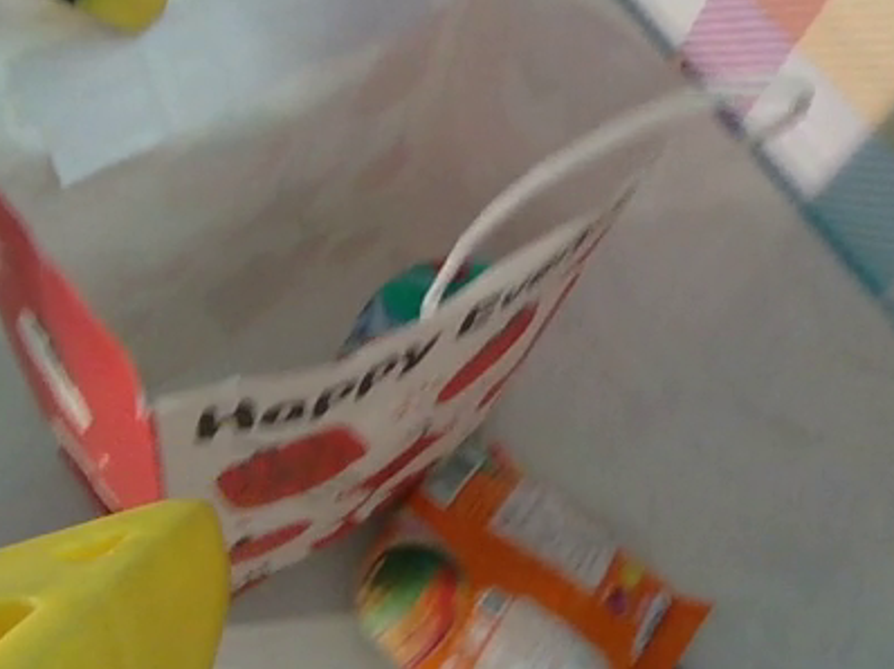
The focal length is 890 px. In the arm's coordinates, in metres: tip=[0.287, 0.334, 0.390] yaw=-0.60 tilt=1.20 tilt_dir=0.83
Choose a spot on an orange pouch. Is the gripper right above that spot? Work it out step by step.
Orange pouch: pixel (522, 605)
Going straight down, the gripper lands: below the picture
Error right in the picture ≈ 0.090 m
Error up in the picture ≈ 0.092 m
Picture right, in the arm's axes = (cos(yaw), sin(yaw)) = (cos(-0.60), sin(-0.60)) = (0.825, -0.565)
Picture up, in the arm's axes = (-sin(yaw), cos(yaw)) = (0.565, 0.825)
Move = error right × picture right + error up × picture up = 0.090 × (0.825, -0.565) + 0.092 × (0.565, 0.825) = (0.126, 0.025) m
Target = tip + move = (0.287, 0.334) + (0.126, 0.025) = (0.413, 0.359) m
Distance to move = √(0.126² + 0.025²) = 0.128 m
Lined up (within 0.02 m)? 0.128 ≥ 0.02, so no
